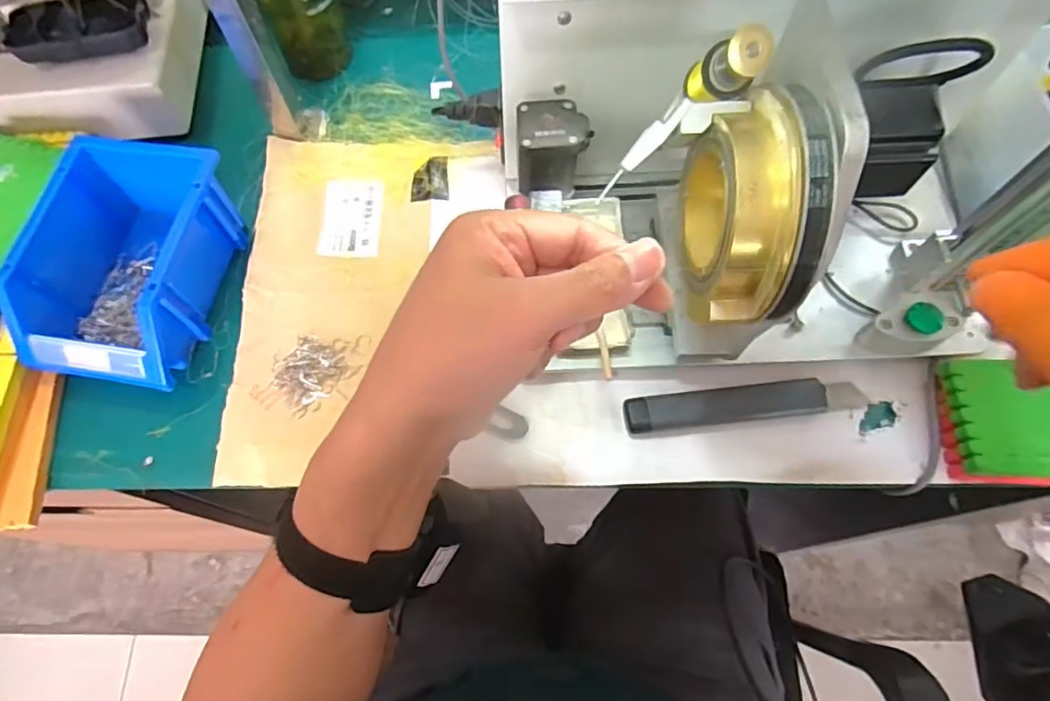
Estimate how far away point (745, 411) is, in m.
0.410
